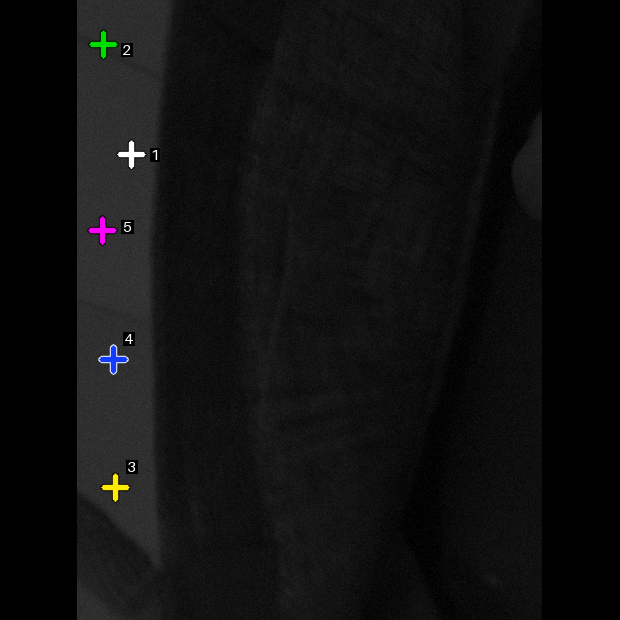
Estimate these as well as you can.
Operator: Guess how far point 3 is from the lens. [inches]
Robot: 17.7 inches
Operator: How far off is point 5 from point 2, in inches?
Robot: 5.4 inches
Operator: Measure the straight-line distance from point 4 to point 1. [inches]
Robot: 6.5 inches
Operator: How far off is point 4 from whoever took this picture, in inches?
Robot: 18.8 inches
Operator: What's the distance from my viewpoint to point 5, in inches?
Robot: 18.2 inches
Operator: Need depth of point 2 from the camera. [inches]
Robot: 17.4 inches
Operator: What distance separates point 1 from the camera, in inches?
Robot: 18.2 inches
